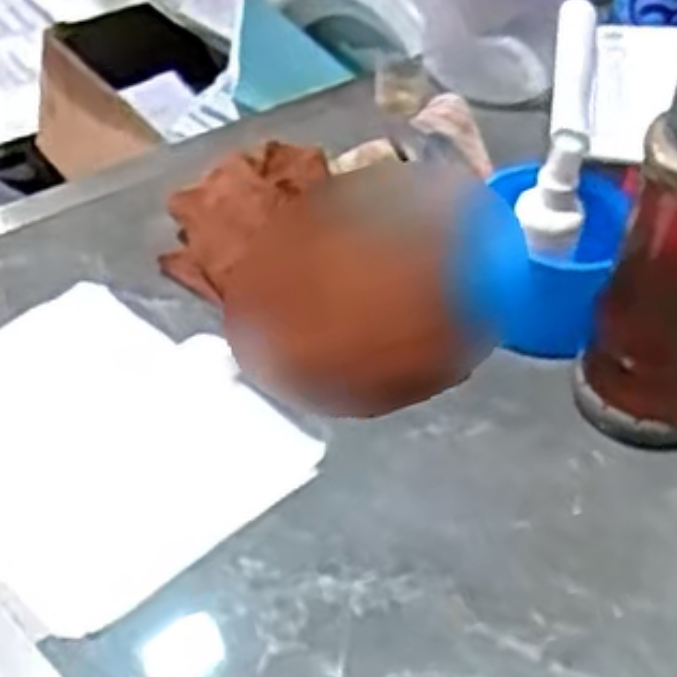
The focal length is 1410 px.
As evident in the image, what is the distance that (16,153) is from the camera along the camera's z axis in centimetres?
140.5

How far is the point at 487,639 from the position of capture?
669mm

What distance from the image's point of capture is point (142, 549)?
687 millimetres

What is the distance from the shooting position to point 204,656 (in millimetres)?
655

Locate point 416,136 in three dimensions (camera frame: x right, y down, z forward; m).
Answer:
(0.052, -0.134, 0.928)

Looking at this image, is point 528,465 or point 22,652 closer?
point 22,652

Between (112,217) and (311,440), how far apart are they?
230 mm

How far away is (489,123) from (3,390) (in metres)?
0.411

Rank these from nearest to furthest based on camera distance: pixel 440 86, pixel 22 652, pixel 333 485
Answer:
1. pixel 22 652
2. pixel 333 485
3. pixel 440 86

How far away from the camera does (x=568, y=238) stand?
767 millimetres

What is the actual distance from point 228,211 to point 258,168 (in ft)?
0.154

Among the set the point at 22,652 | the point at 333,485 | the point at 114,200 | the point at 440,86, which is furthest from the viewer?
the point at 440,86

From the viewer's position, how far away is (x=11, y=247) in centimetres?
85.4

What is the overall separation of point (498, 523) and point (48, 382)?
25.1 cm

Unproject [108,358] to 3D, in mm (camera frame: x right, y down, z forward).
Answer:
(-126, 11, 774)

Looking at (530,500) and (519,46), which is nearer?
(530,500)

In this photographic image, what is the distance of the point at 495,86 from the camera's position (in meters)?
1.014

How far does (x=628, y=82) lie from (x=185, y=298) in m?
0.318

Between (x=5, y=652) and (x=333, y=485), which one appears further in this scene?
(x=333, y=485)

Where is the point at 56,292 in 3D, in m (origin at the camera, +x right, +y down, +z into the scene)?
(-0.163, -0.027, 0.818)

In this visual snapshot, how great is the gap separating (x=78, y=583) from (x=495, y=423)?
24.3cm

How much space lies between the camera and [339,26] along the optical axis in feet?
4.394

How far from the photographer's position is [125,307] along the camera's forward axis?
806 mm
